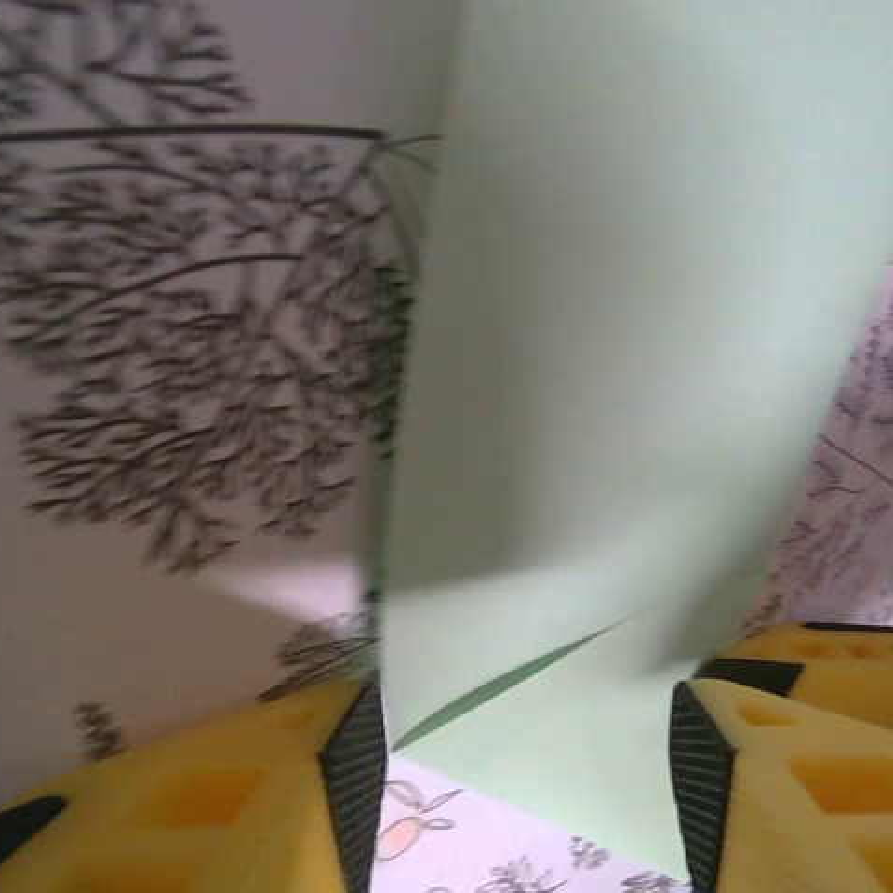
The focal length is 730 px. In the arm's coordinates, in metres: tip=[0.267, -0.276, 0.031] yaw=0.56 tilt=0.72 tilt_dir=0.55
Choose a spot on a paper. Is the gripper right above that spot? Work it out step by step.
Paper: pixel (657, 335)
Where the gripper would land: (452, 648)
Gap right in the picture ≈ 0.038 m
Gap up in the picture ≈ 0.039 m
Picture right, in the arm's axes = (cos(yaw), sin(yaw)) = (cos(0.56), sin(0.56)) = (0.847, 0.531)
Picture up, in the arm's axes = (-sin(yaw), cos(yaw)) = (-0.531, 0.847)
Move = gap right × picture right + gap up × picture up = 0.038 × (0.847, 0.531) + 0.039 × (-0.531, 0.847) = (0.011, 0.053) m
Target = tip + move = (0.267, -0.276) + (0.011, 0.053) = (0.278, -0.223) m
Distance to move = √(0.011² + 0.053²) = 0.054 m
Lined up (within 0.02 m)? 0.054 ≥ 0.02, so no
